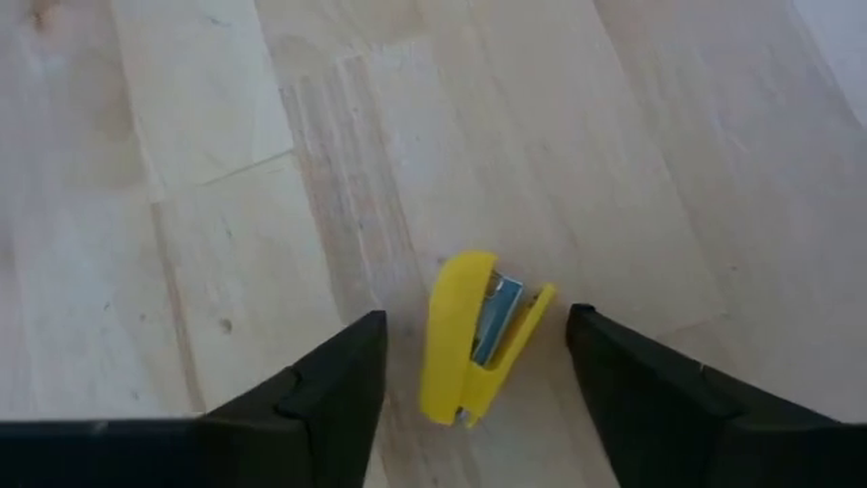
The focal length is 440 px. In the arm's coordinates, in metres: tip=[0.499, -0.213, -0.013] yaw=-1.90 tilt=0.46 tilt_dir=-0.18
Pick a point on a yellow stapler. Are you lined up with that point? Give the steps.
Yellow stapler: at (473, 338)
Where the gripper would land: (477, 325)
Error right in the image ~ -0.002 m
Error up in the image ~ -0.002 m
Image right, in the arm's axes = (cos(yaw), sin(yaw)) = (cos(-1.90), sin(-1.90)) = (-0.323, -0.946)
Image up, in the arm's axes = (-sin(yaw), cos(yaw)) = (0.946, -0.323)
Move = error right * image right + error up * image up = -0.002 * (-0.323, -0.946) + (-0.002) * (0.946, -0.323) = (-0.001, 0.003) m
Target = tip + move = (0.499, -0.213) + (-0.001, 0.003) = (0.498, -0.210) m
Length of the move = sqrt((-0.001)**2 + 0.003**2) = 0.003 m
Lined up (within 0.02 m)? 0.003 < 0.02, so yes
